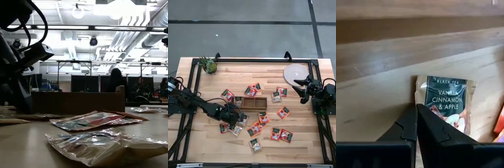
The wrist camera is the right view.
1. What depth would a depth sensor at the camera report for the dark-labelled sachet at (422,100)? In cm, please. A rough figure will do. Don't use digits.
eleven centimetres
2. Where along the depth axis is the point at (415,31), counting from the camera? In cm, please. A rough figure will do. Don't use digits.
eleven centimetres
3. Work out how much farther the point at (355,57) lies from the camera than the point at (487,145) does. In cm, please. A rough figure will do. Don't use digits.
five centimetres
